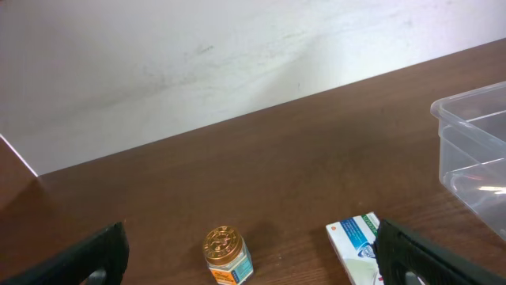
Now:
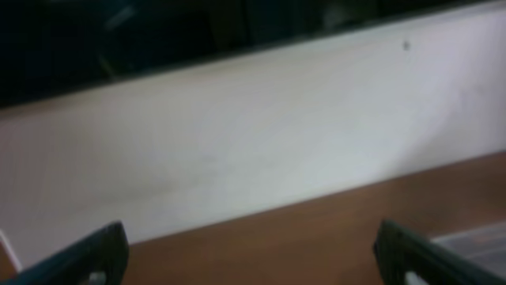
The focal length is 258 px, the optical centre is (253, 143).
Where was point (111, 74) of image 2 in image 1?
out of view
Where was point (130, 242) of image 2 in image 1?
[135, 146]
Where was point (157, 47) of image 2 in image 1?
out of view
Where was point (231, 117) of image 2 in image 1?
out of view
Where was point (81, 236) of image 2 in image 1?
[85, 141]
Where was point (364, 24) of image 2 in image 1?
out of view
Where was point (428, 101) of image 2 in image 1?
out of view
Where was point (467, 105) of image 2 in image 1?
out of view
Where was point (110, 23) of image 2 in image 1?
out of view
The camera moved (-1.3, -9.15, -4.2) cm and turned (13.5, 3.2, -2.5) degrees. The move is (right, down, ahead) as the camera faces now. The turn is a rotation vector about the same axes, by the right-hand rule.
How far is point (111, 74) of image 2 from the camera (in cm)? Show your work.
Same point in image 1: out of view, so can't triangulate
Depth by eye ≈ 46.9 cm
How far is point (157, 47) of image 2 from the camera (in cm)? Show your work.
Same point in image 1: out of view, so can't triangulate
Depth by eye ≈ 46.8 cm
